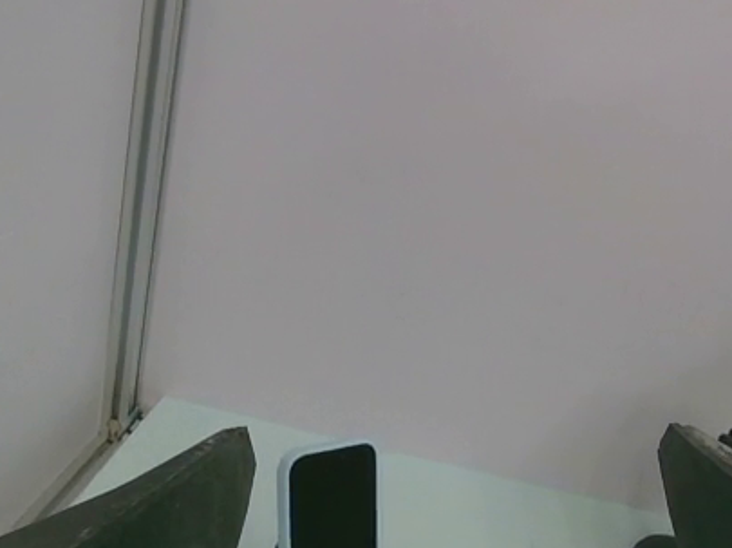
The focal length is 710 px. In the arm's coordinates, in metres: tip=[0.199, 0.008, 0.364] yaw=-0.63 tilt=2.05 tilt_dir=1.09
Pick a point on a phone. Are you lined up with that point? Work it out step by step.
Phone: pixel (326, 481)
Where the gripper would land if lowered straight down: below the picture
Gap right in the picture: about -0.038 m
Gap up in the picture: about 0.261 m
Picture right, in the arm's axes = (cos(yaw), sin(yaw)) = (cos(-0.63), sin(-0.63)) = (0.808, -0.589)
Picture up, in the arm's axes = (-sin(yaw), cos(yaw)) = (0.589, 0.808)
Move = gap right * picture right + gap up * picture up = -0.038 * (0.808, -0.589) + 0.261 * (0.589, 0.808) = (0.123, 0.233) m
Target = tip + move = (0.199, 0.008) + (0.123, 0.233) = (0.322, 0.241) m
Distance to move = sqrt(0.123^2 + 0.233^2) = 0.263 m
Lined up (within 0.02 m)? 0.263 >= 0.02, so no
